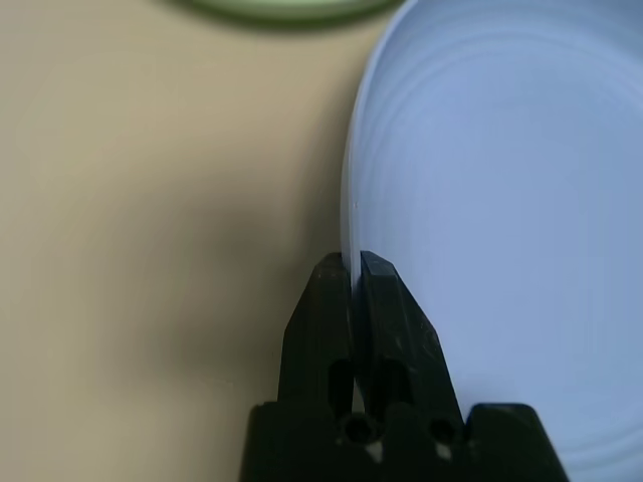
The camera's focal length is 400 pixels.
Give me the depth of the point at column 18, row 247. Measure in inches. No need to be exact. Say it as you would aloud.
six inches
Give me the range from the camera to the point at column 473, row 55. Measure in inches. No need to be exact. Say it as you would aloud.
six inches
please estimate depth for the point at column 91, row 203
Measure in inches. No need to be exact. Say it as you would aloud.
six inches
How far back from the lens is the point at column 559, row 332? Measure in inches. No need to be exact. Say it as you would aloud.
six inches
